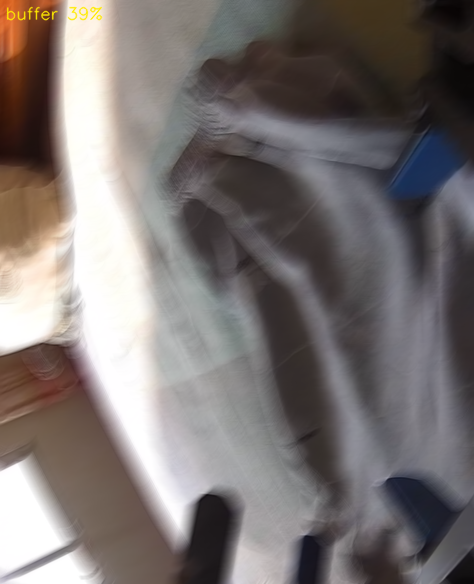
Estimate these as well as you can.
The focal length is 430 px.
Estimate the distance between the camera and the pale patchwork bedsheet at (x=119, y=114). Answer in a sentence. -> It's roughly 36.2 cm from the lens.
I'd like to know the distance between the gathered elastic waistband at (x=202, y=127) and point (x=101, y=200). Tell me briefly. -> roughly 34.6 cm
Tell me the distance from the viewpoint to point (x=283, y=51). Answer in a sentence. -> Its depth is about 15.3 cm.
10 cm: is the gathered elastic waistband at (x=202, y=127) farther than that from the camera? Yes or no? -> yes
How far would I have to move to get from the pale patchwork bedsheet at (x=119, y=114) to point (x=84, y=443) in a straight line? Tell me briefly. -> Looks like 239.1 cm.
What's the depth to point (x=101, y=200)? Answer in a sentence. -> It's 50.2 cm away.
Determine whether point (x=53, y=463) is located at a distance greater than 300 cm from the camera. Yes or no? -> no
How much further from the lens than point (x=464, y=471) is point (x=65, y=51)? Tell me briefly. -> Estimated 30.4 cm.
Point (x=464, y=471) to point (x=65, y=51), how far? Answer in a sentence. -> It comes to 58.8 cm.
